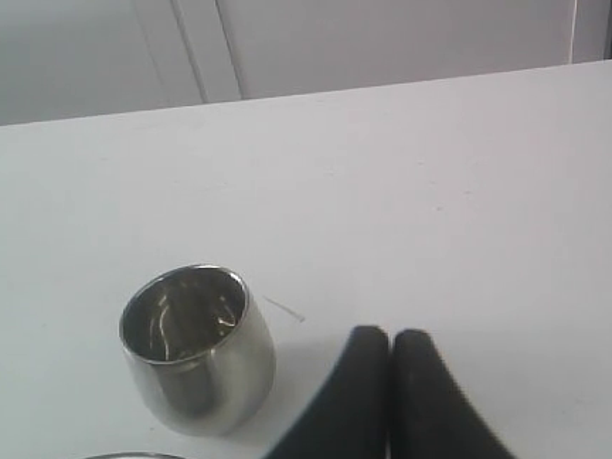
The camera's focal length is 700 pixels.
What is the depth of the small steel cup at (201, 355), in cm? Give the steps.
True size ~ 9.4 cm
Edge pixels: (164, 274), (234, 427)
Size in the image = sqrt((234 - 164)**2 + (427 - 274)**2) = 168 px
Distance from the camera = focal length * true size / size in the image = 700 * 9.4 / 168 = 39.2 cm
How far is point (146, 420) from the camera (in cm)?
41.9
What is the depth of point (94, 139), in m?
0.673
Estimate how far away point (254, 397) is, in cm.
39.3
